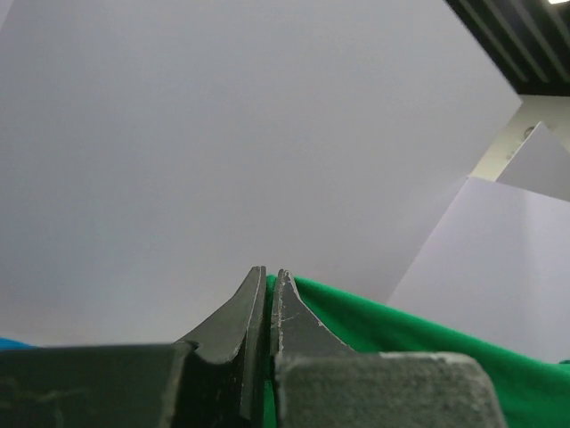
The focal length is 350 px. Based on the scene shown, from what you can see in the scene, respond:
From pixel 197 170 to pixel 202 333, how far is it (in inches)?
30.20

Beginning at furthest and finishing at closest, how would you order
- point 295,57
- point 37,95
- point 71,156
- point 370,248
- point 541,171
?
point 541,171
point 370,248
point 295,57
point 71,156
point 37,95

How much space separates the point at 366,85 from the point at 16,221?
0.853 meters

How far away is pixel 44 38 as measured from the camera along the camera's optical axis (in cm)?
62.2

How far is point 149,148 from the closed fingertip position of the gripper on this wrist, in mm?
699

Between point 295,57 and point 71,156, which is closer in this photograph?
point 71,156

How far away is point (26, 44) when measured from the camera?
617 millimetres

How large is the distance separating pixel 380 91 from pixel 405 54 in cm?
11.0

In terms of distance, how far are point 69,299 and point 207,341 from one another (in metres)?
0.895

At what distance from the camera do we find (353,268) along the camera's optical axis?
108.2 centimetres

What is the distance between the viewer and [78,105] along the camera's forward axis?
679mm

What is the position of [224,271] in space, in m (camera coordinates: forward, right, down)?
(0.925, -0.176, 0.145)

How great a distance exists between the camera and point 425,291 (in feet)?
3.623

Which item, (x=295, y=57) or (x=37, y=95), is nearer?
(x=37, y=95)

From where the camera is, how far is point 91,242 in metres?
0.777

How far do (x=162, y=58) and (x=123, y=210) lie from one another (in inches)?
13.36

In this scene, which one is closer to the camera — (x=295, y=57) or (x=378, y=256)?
(x=295, y=57)

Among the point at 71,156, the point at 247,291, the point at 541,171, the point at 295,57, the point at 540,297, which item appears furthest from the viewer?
the point at 541,171

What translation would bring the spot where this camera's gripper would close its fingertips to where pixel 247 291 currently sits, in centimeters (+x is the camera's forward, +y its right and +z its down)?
(-3.7, -0.6, -0.1)

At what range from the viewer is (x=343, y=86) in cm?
86.4

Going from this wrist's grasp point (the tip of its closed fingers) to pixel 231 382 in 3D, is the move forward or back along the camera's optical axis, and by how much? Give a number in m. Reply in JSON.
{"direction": "back", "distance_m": 0.101}

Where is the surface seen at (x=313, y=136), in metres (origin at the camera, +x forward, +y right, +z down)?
(0.886, 0.057, -0.204)

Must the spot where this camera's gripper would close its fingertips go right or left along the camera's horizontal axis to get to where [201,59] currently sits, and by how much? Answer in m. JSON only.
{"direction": "left", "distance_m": 0.180}

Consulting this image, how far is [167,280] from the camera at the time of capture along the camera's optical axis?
0.873 meters

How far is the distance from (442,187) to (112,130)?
93.9 cm

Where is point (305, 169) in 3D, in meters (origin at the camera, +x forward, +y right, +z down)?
(0.908, 0.037, -0.123)

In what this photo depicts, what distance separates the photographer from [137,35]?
0.671 m
